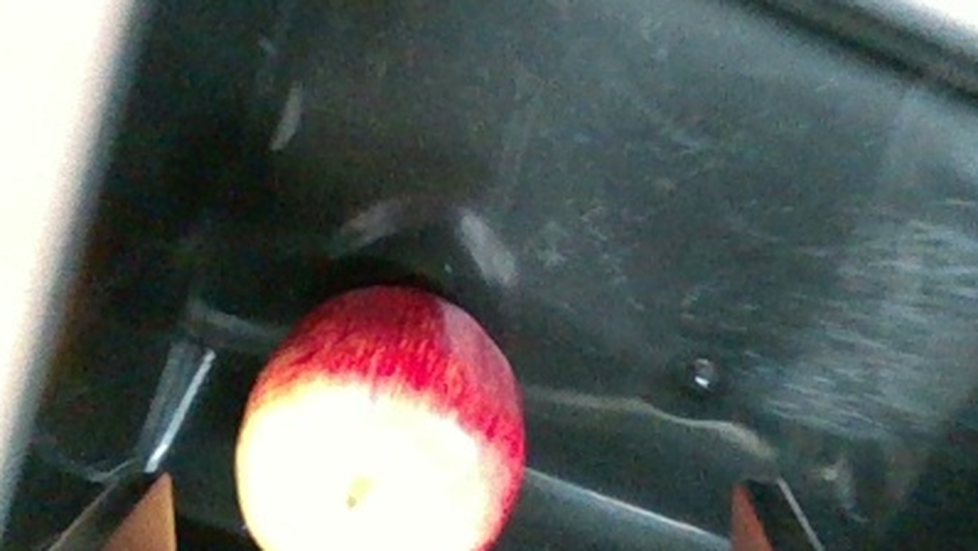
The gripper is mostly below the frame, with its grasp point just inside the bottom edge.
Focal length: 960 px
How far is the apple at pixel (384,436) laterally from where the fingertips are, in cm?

Roughly 2.0 centimeters to the left for the apple at pixel (384,436).

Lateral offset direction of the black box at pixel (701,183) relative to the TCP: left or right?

My answer: right.

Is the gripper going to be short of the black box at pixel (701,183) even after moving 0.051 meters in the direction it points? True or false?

true

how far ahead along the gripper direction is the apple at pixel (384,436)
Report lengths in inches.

2.3 inches in the pointing direction.

